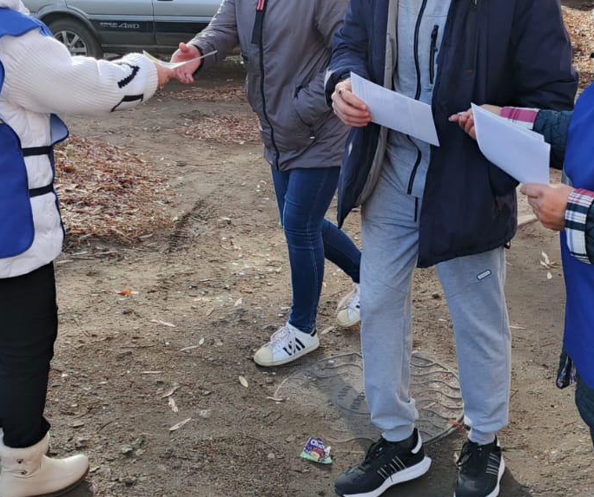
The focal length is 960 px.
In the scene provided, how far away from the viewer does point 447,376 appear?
3979mm

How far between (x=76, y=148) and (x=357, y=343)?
385 cm

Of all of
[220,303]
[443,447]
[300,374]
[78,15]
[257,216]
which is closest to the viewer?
[443,447]

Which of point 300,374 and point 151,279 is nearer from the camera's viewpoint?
point 300,374

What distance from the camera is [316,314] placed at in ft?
14.1

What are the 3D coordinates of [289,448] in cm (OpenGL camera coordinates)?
(-2, -74, -352)

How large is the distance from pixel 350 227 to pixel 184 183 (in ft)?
5.06

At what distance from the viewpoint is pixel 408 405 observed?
318cm

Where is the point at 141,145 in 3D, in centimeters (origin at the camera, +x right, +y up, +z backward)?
(-129, 86, -811)

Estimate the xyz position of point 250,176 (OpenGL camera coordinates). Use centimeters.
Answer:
(-34, 53, -712)

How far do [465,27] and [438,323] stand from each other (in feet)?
6.78

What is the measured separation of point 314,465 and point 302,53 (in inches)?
62.6

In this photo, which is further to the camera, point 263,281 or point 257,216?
point 257,216

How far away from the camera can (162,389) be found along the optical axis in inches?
156

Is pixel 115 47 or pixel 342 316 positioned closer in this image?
pixel 342 316

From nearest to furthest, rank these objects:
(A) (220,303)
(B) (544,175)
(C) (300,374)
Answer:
1. (B) (544,175)
2. (C) (300,374)
3. (A) (220,303)

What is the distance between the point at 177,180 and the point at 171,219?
98cm

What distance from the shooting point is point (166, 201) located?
643 cm

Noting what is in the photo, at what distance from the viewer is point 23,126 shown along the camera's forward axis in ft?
9.22

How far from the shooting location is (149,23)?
442 inches

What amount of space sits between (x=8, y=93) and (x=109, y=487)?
1391 mm

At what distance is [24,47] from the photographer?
2.69m

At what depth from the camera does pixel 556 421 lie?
142 inches
